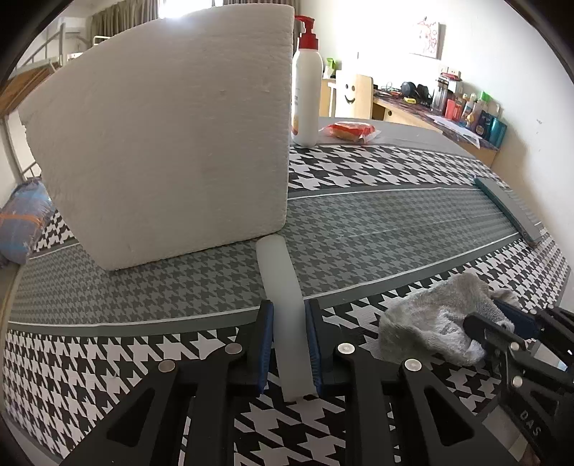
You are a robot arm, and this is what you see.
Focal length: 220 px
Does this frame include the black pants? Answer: No
Find the white foam stick and give the pixel. Not visible? Then just say "n/a". Answer: 283,305
From the camera's point of view, which is nearer: point 395,200 or point 341,401? Answer: Point 341,401
